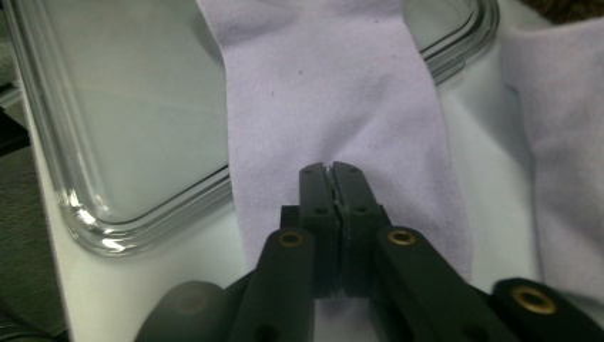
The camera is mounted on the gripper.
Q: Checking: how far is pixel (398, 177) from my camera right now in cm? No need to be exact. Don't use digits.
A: nine centimetres
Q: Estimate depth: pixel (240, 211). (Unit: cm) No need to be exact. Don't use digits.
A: ten centimetres
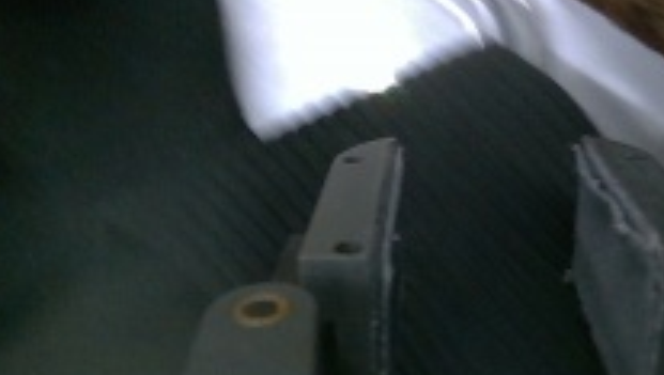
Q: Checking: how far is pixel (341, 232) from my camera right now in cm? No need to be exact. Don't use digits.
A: eight centimetres
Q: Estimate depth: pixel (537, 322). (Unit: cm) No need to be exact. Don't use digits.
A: eleven centimetres
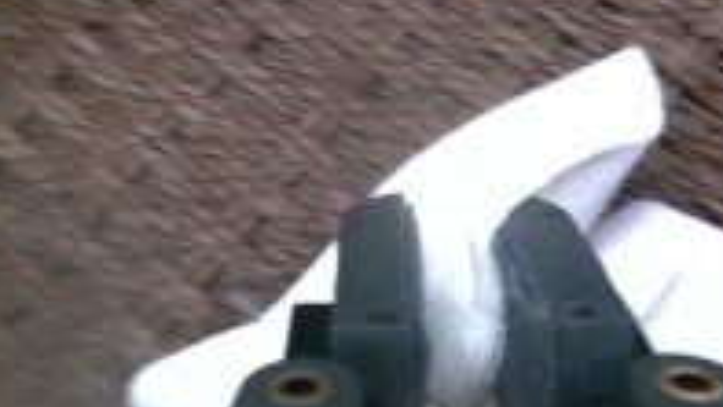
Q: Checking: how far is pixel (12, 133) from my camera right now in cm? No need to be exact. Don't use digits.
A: sixteen centimetres
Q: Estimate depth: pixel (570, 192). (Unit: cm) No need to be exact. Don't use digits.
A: thirteen centimetres
